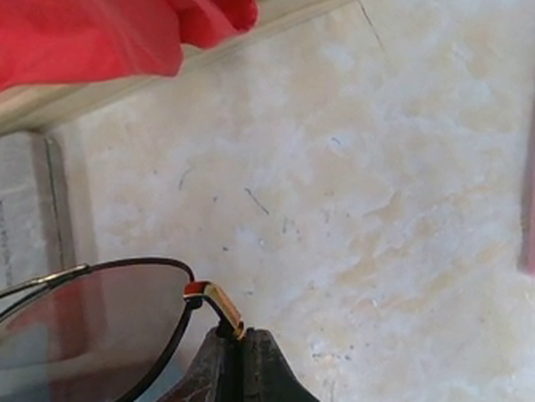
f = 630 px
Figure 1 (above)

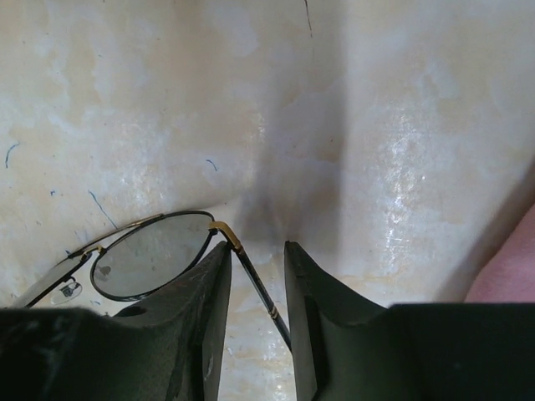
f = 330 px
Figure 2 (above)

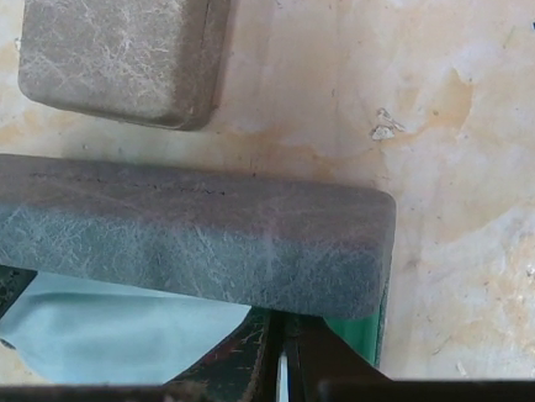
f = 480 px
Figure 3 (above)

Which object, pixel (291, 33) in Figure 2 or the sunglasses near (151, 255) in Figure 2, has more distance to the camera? the sunglasses near (151, 255) in Figure 2
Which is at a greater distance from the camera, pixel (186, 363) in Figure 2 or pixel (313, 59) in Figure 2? pixel (313, 59) in Figure 2
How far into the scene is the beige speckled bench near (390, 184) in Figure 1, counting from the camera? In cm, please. 40.5 cm
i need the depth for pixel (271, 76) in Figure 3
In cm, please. 19.2 cm
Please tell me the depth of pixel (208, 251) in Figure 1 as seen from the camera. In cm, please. 42.9 cm
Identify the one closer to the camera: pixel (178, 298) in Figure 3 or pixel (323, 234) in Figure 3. pixel (323, 234) in Figure 3
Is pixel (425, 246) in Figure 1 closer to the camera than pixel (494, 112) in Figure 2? no
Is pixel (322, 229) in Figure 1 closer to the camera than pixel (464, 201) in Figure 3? no
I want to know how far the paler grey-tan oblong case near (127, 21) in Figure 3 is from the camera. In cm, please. 17.0 cm
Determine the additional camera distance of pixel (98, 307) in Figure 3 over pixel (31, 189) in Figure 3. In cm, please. 4.8 cm
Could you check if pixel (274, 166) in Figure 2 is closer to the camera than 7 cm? no
